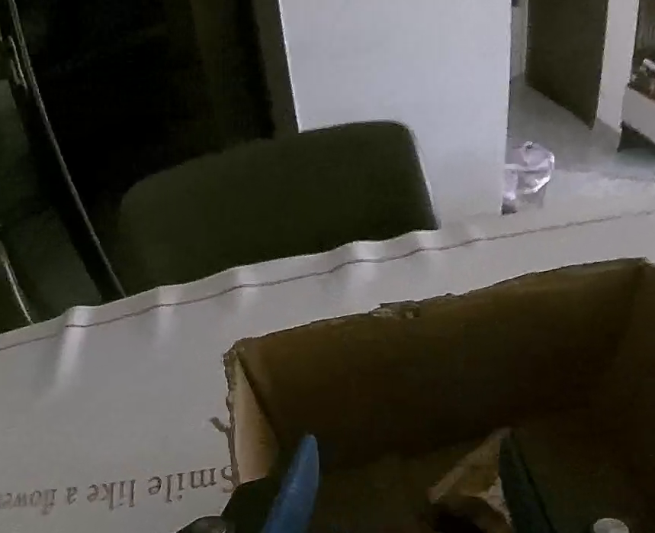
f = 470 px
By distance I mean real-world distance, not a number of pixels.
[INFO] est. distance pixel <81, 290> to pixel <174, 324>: 50.9 in
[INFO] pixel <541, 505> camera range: 3.0 in
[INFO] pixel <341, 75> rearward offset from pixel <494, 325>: 35.8 in
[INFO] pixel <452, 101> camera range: 47.8 in
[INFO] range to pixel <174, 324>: 18.6 in
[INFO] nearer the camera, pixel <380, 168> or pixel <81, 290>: pixel <380, 168>
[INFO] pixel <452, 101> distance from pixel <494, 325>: 44.6 in
